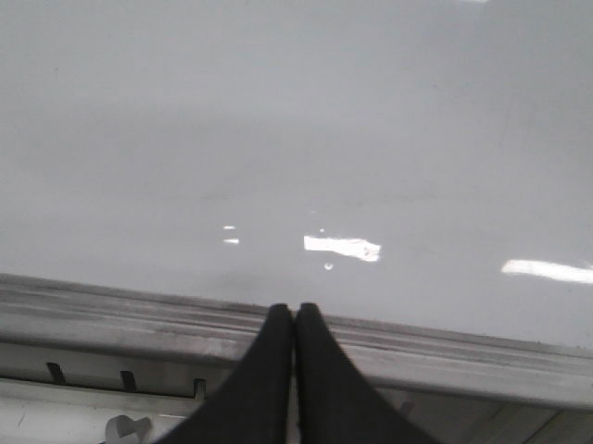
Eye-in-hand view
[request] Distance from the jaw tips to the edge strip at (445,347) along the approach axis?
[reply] 0.030 m
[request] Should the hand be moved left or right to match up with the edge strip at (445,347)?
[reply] right
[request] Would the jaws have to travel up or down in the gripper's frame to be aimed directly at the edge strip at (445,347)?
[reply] down
